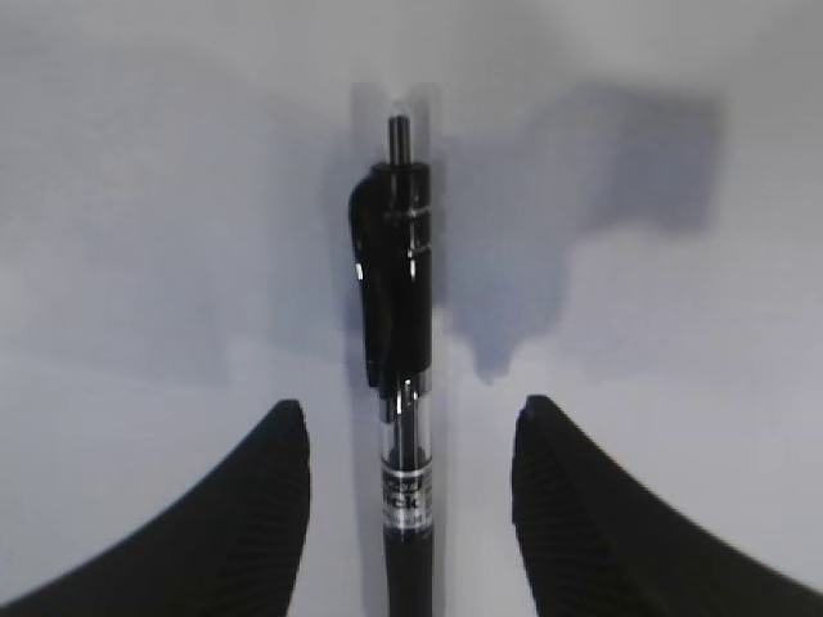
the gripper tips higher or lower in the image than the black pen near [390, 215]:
lower
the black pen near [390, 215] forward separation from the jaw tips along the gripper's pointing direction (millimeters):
15
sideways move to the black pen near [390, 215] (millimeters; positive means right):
-3
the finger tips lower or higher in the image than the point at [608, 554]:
higher
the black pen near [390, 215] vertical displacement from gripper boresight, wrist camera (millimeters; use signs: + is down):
-35
